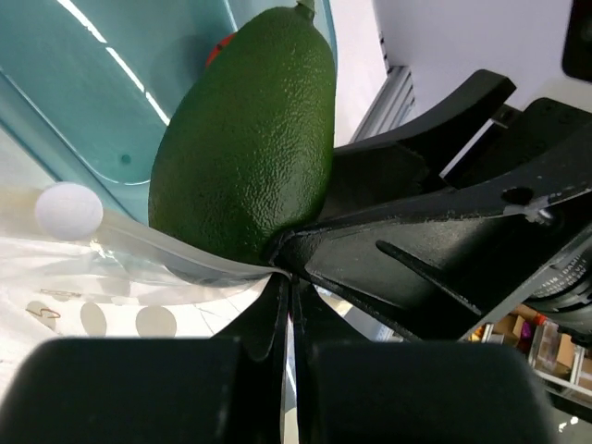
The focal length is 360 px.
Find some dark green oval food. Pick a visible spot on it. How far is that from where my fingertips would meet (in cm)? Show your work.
Where the fingertips would meet: at (292, 272), depth ~ 14.9 cm
Dark green oval food: at (241, 171), depth ~ 11.2 cm
Forward = object depth - fingertip depth = 11.2 - 14.9 = -3.7 cm
Right of the fingertips ~ -1.5 cm
Down from the fingertips ~ -3.6 cm
Total distance = sqrt(forward**2 + right**2 + down**2) = sqrt((-3.7)**2 + (-1.5)**2 + (-3.6)**2) = 5.4 cm
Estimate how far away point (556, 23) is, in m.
0.498
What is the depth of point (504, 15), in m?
0.524
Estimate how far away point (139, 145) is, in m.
0.282
